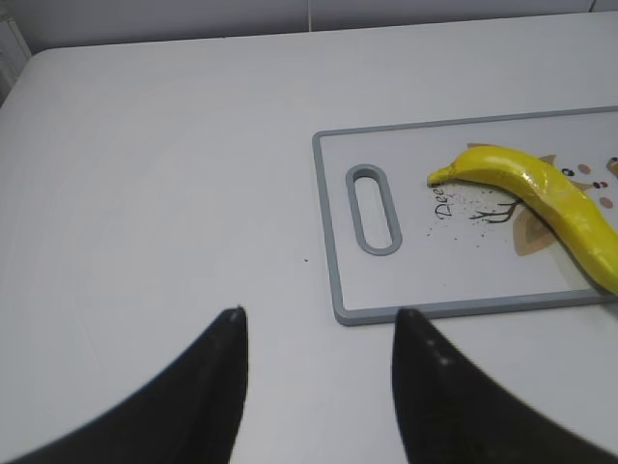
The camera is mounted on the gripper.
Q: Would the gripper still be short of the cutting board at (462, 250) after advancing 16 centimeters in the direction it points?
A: Yes
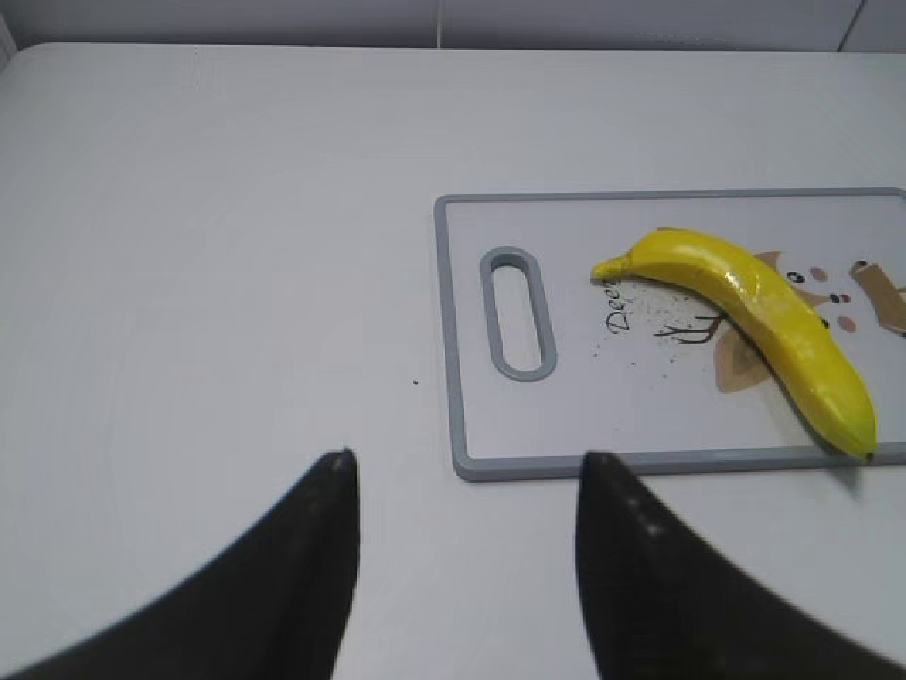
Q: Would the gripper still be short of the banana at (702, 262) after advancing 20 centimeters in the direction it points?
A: Yes
